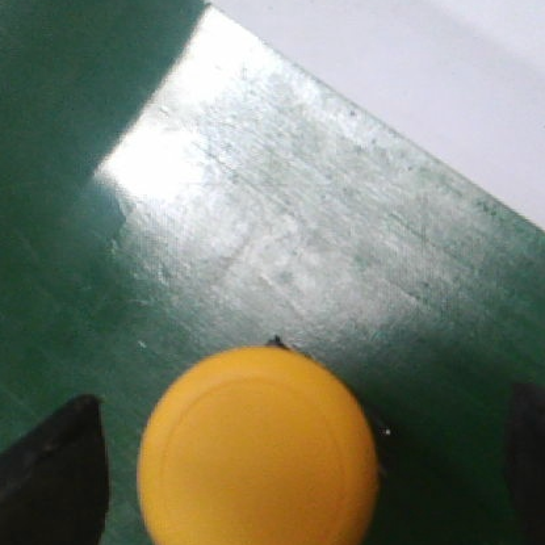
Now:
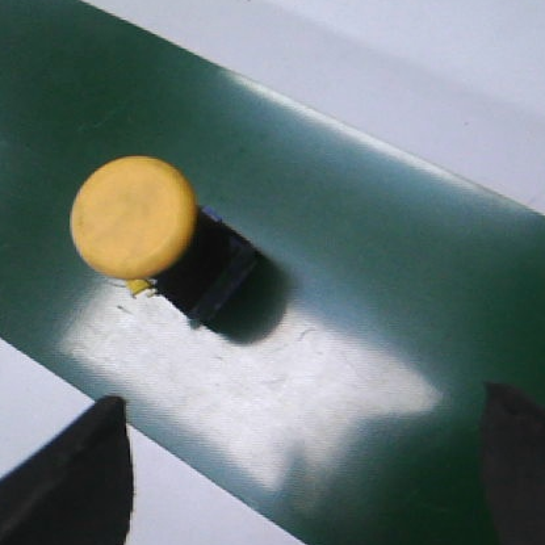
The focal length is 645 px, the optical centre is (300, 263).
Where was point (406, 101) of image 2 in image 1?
[466, 88]
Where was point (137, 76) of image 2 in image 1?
[106, 20]
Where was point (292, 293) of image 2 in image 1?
hidden
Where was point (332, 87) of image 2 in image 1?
[371, 54]
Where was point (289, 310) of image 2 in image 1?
hidden
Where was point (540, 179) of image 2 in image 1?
out of view
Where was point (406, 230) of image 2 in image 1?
[469, 306]
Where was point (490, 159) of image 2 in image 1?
out of view
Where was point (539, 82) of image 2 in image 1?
out of view
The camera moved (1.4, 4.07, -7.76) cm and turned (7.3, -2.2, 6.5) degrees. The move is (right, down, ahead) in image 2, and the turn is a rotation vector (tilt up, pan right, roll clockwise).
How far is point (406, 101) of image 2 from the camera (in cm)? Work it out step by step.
In image 1: (466, 88)
Lens distortion: small
Corrected for the turn = (466, 88) rotated by (-7.3, 2.2, -6.5) degrees = (472, 154)
Shift in x = 472 − 406 = 66 px
Pixels from centre = 472 − 300 = 172 px
Depth = (focal length × move right − pixels from centre × move ahead) ÷ shift = (645 × 1.4 − 172 × (-7.76)) ÷ 66 = (903 − (-1334.72)) ÷ 66 = 2237.72 ÷ 66 = 33.9 cm
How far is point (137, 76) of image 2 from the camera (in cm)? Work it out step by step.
In image 1: (106, 20)
Lens distortion: small
Corrected for the turn = (106, 20) rotated by (-7.3, 2.2, -6.5) degrees = (119, 133)
Shift in y = 133 − 76 = 57 px
Pixels from centre = 133 − 263 = -130 px
Depth = (focal length × move down − pixels from centre × move ahead) ÷ shift = (645 × 4.07 − (-130) × (-7.76)) ÷ 57 = (2625.15 − 1008.8) ÷ 57 = 1616.35 ÷ 57 = 28.4 cm
